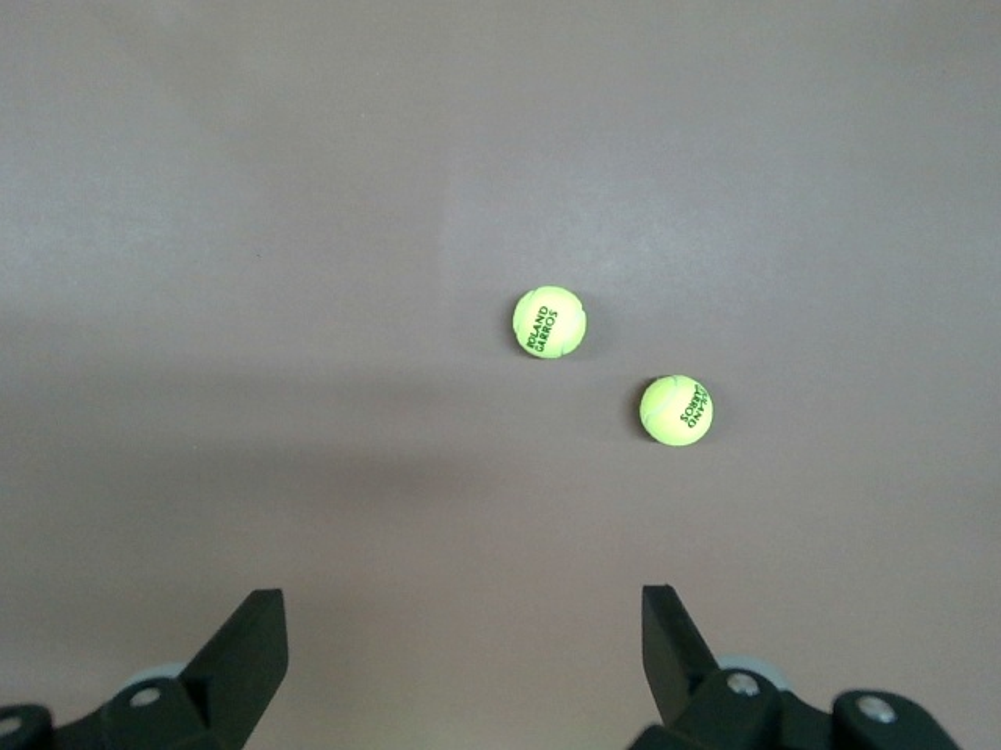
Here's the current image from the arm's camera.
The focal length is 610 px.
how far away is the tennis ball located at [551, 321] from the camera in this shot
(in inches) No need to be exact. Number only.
21
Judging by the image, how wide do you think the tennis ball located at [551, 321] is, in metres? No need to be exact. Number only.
0.07
